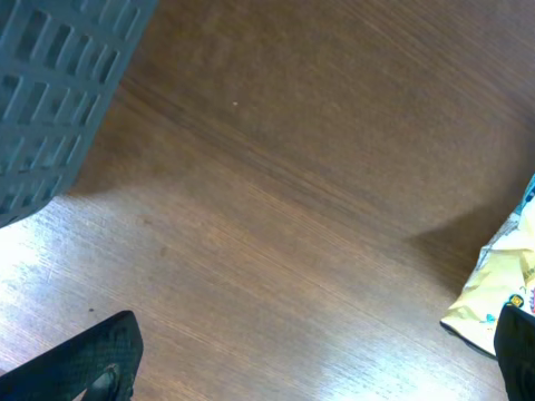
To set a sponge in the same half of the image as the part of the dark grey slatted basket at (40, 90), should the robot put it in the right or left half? left
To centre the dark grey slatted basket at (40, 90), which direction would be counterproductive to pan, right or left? right
